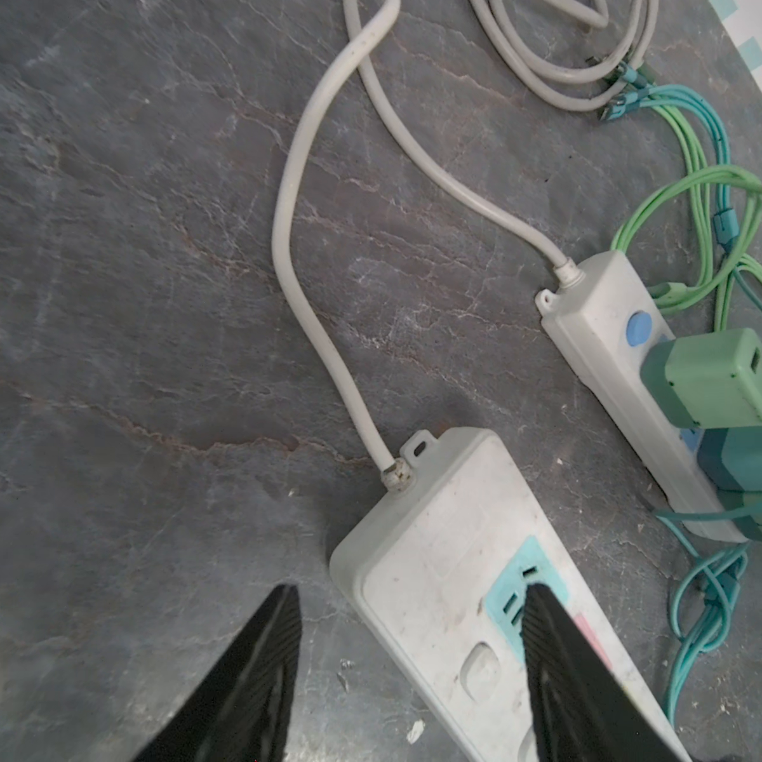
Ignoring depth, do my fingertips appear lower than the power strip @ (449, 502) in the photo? Yes.
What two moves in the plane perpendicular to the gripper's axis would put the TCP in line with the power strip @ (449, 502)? Right by 1.7 centimeters; down by 2.3 centimeters.
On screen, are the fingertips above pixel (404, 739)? Yes.
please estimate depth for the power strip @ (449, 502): 15.6 centimeters.
